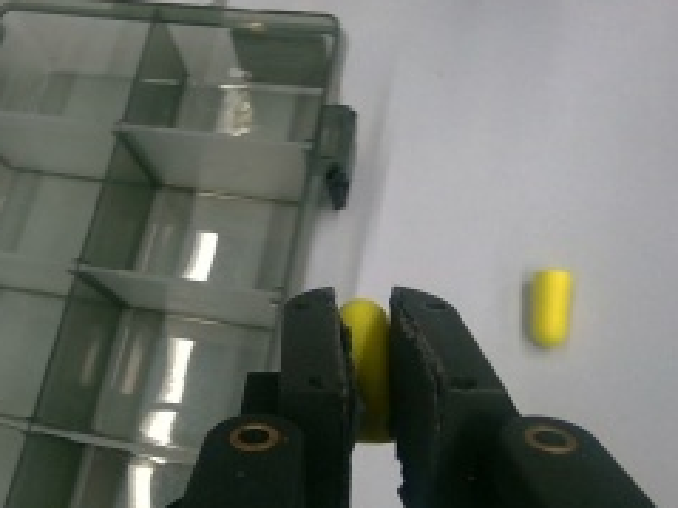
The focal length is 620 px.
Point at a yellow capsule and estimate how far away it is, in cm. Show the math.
Location: (554, 279)
Edges: (551, 271), (551, 347)
Span in pixels = 347 - 271 = 76 px
True span: about 2.5 cm
Depth = focal length * true span / span in pixels = 620 * 2.5 / 76 = 20.4 cm
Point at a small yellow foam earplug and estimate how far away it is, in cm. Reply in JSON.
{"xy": [373, 367], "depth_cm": 9.2}
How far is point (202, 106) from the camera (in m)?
0.244
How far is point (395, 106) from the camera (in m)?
0.239
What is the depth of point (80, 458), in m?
0.205
